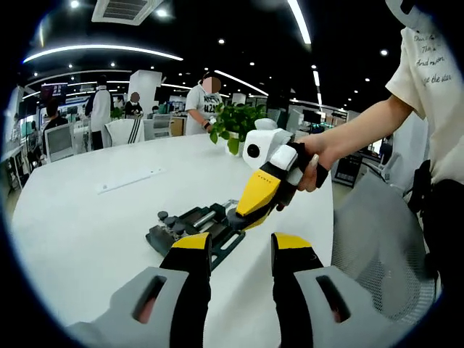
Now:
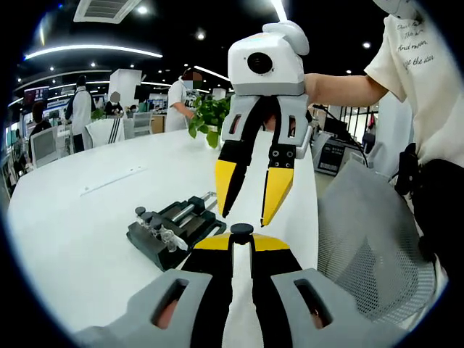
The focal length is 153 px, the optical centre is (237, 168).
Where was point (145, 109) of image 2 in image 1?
[165, 111]
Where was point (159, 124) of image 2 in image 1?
[178, 126]
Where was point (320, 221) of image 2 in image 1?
[334, 233]
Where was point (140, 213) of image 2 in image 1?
[162, 217]
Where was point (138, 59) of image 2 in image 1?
[158, 61]
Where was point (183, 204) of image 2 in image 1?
[203, 209]
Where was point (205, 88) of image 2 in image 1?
[225, 93]
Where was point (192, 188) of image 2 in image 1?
[213, 194]
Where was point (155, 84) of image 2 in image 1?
[175, 86]
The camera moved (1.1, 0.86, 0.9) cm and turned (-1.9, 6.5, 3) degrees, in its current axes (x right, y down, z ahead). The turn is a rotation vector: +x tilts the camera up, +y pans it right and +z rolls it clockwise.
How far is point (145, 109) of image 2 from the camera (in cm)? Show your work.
Same point in image 1: (165, 111)
Lens distortion: too large to triangulate
Depth by eye ≈ 304.1 cm
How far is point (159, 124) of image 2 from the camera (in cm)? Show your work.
Same point in image 1: (178, 126)
Lens distortion: too large to triangulate
Depth by eye ≈ 335.2 cm
